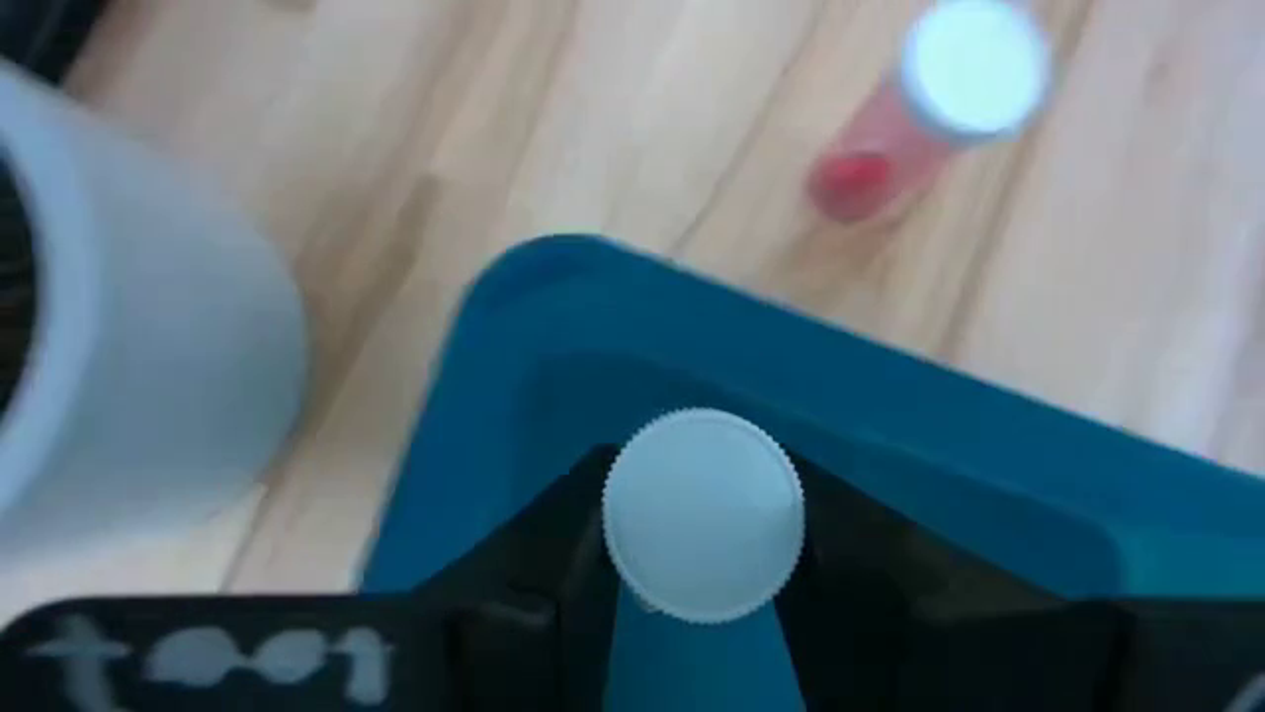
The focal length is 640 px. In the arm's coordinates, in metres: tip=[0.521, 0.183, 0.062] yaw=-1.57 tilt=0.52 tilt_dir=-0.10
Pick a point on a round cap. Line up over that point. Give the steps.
Round cap: pixel (702, 465)
Where the gripper would land: (697, 473)
Offset right in the picture ≈ -0.004 m
Offset up in the picture ≈ 0.001 m
Picture right, in the arm's axes = (cos(yaw), sin(yaw)) = (cos(-1.57), sin(-1.57)) = (0.001, -1.000)
Picture up, in the arm's axes = (-sin(yaw), cos(yaw)) = (1.000, 0.001)
Move = offset right × picture right + offset up × picture up = -0.004 × (0.001, -1.000) + 0.001 × (1.000, 0.001) = (0.001, 0.004) m
Target = tip + move = (0.521, 0.183) + (0.001, 0.004) = (0.522, 0.187) m
Distance to move = √(0.001² + 0.004²) = 0.004 m
Lined up already (within 0.02 m)? 0.004 < 0.02, so yes
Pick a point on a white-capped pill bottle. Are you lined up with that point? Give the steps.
White-capped pill bottle: pixel (702, 517)
Where the gripper would land: (697, 473)
Offset right in the picture ≈ -0.004 m
Offset up in the picture ≈ -0.006 m
Picture right, in the arm's axes = (cos(yaw), sin(yaw)) = (cos(-1.57), sin(-1.57)) = (0.001, -1.000)
Picture up, in the arm's axes = (-sin(yaw), cos(yaw)) = (1.000, 0.001)
Move = offset right × picture right + offset up × picture up = -0.004 × (0.001, -1.000) + (-0.006) × (1.000, 0.001) = (-0.006, 0.004) m
Target = tip + move = (0.521, 0.183) + (-0.006, 0.004) = (0.515, 0.187) m
Distance to move = √((-0.006)² + 0.004²) = 0.007 m
Lined up (within 0.02 m)? 0.007 < 0.02, so yes
